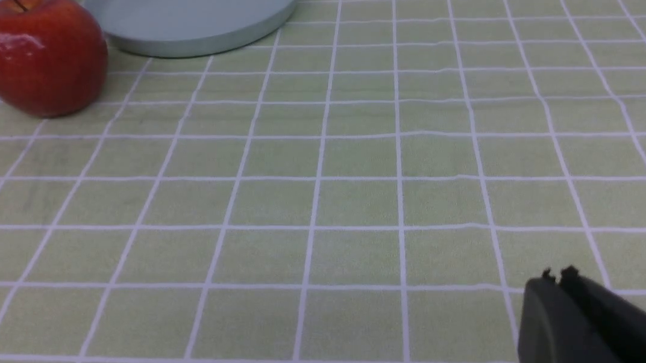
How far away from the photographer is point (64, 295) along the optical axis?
274 mm

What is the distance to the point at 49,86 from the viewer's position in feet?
1.166

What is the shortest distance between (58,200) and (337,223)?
16.5 centimetres

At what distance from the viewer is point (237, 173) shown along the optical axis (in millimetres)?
332

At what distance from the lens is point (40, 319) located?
26.5 centimetres

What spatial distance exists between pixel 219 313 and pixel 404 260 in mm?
94

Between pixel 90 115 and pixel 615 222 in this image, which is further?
pixel 90 115

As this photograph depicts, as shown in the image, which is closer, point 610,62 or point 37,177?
point 37,177

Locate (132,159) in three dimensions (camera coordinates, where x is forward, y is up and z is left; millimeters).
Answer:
(349, 14, 119)

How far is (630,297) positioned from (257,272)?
0.581ft

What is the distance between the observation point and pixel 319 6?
0.490 metres

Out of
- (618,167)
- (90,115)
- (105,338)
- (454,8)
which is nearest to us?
(105,338)

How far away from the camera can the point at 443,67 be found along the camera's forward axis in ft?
1.317

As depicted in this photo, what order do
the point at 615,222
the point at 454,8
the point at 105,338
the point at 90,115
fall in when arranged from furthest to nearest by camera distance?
the point at 454,8
the point at 90,115
the point at 615,222
the point at 105,338

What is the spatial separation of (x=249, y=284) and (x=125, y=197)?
0.104 metres

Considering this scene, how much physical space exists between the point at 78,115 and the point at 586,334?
0.375 meters

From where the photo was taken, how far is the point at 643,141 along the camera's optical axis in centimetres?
32.4

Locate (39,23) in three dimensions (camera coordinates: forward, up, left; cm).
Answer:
(34.6, 9.8, 17.4)

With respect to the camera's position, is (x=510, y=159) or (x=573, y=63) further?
(x=573, y=63)

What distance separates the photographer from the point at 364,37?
1.458 ft

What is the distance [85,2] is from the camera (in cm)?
48.6

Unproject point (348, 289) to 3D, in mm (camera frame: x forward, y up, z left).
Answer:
(263, -52, -12)

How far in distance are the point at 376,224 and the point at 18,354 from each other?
179 mm
